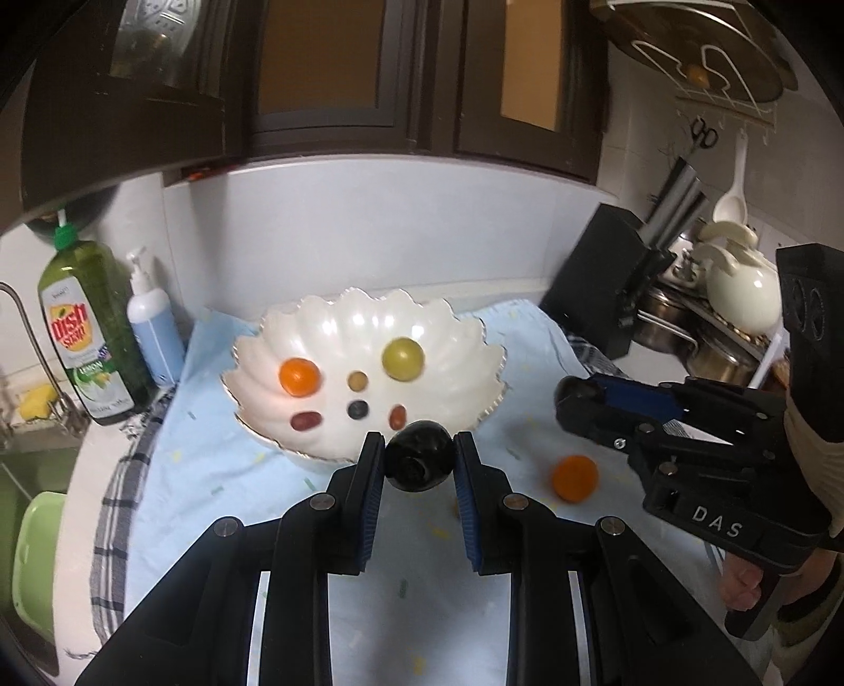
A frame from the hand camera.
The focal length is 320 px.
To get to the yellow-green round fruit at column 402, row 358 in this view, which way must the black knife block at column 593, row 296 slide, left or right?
left
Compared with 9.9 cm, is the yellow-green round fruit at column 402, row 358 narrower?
yes
